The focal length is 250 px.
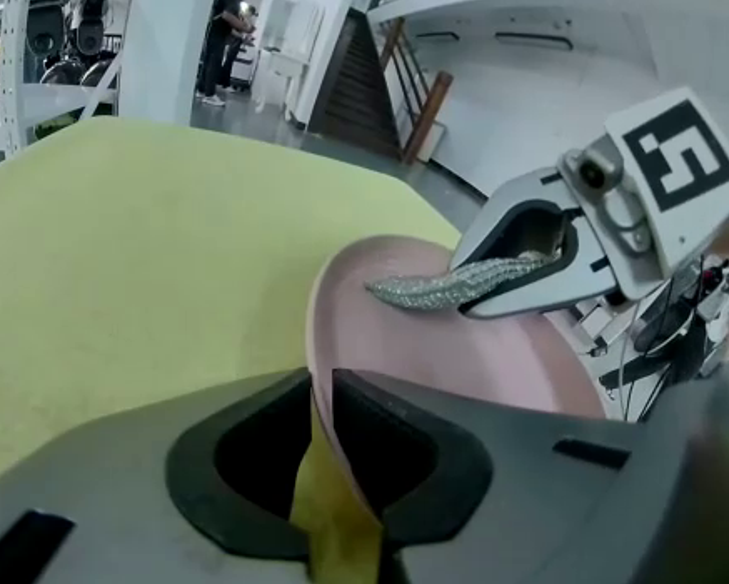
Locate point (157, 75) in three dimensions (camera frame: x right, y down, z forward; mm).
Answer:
(-618, -654, 428)

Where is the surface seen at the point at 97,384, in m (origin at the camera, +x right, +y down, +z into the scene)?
(-0.114, 0.048, 0.073)

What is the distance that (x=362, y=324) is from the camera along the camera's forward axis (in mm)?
160

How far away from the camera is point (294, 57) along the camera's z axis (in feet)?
6.728

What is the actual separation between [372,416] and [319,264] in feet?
0.484

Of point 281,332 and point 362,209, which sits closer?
point 281,332

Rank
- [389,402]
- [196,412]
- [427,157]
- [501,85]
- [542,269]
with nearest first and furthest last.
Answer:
1. [196,412]
2. [389,402]
3. [542,269]
4. [501,85]
5. [427,157]

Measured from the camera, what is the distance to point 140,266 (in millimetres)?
121

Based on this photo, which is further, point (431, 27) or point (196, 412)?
point (431, 27)

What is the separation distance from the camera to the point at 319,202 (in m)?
0.287

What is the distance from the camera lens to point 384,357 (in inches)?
6.26

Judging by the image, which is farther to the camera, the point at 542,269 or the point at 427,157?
the point at 427,157

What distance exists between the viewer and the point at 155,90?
459 mm

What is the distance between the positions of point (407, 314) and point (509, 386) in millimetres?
103

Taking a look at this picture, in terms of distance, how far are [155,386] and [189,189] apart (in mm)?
193

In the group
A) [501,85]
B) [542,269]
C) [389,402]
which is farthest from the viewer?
[501,85]

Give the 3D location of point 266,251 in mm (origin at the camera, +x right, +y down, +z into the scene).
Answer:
(-79, -32, 190)

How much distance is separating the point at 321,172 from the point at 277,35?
4720 mm

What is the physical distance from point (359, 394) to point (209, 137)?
399 millimetres

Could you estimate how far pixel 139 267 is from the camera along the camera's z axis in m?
0.119

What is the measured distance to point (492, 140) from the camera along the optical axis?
9.787ft

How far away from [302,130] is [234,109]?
842mm

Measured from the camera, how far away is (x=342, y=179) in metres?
0.375
